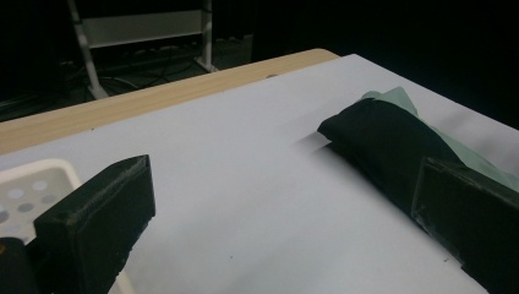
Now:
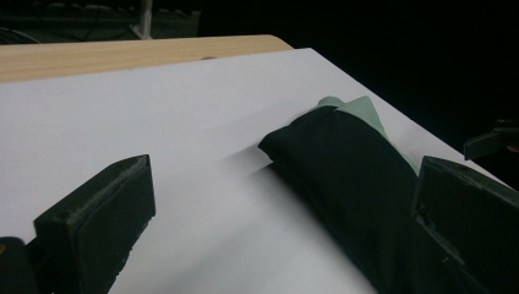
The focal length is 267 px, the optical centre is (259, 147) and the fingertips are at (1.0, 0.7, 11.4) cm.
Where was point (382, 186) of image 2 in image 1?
[414, 150]
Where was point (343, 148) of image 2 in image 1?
[380, 125]
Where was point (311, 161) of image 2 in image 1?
[356, 135]
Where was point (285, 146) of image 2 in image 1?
[337, 128]
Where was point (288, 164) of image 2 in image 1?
[341, 140]
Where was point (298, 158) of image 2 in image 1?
[347, 134]
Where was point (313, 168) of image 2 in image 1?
[359, 140]
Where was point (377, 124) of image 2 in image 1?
[411, 107]
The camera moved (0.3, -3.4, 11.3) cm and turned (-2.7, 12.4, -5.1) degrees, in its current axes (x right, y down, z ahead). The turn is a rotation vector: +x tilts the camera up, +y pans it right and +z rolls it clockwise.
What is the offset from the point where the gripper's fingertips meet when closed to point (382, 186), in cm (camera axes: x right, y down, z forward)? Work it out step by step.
Match in image 1: (414, 150)
Lens distortion: small
Corrected for the turn = (414, 150) rotated by (2.7, -12.4, 5.1) degrees = (344, 148)
Disparity in x = 344 - 382 = -38 px
Pixels from centre = 344 - 259 = 85 px
Depth = (focal length · move right - pixels from centre · move ahead) / disparity = (267 · 0.3 - 85 · 11.3) / (-38) = (80.1 - 960.5) / (-38) = -880.4 / (-38) = 23.2 cm
Right of the camera = (x - centre x) · depth / focal length = (382 - 259) · 23.2 / 267 = 10.7 cm
Down from the camera = (y - centre y) · depth / focal length = (186 - 147) · 23.2 / 267 = 3.4 cm
From the fingertips = (right, down, depth) - fingertips = (10.7, 3.4, 23.2) - (1.0, 0.7, 11.4) = (9.7, 2.7, 11.8) cm
Would closing now pinch that exact spot? no
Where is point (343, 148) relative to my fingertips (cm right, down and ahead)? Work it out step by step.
Match in image 1: (380, 125)
Lens distortion: small
Corrected for the turn = (380, 125) rotated by (2.7, -12.4, 5.1) degrees = (318, 122)
Disparity in y = 122 - 148 = -26 px
Pixels from centre = 122 - 147 = -25 px
Depth = (focal length · move down - pixels from centre · move ahead) / disparity = (267 · (-3.4) - (-25) · 11.3) / (-26) = (-907.8 - (-282.5)) / (-26) = -625.3 / (-26) = 24.0 cm
Right of the camera = (x - centre x) · depth / focal length = (343 - 259) · 24.0 / 267 = 7.6 cm
Down from the camera = (y - centre y) · depth / focal length = (148 - 147) · 24.0 / 267 = 0.1 cm
From the fingertips = (right, down, depth) - fingertips = (7.6, 0.1, 24.0) - (1.0, 0.7, 11.4) = (6.6, -0.6, 12.6) cm
Would closing now pinch that exact spot? no
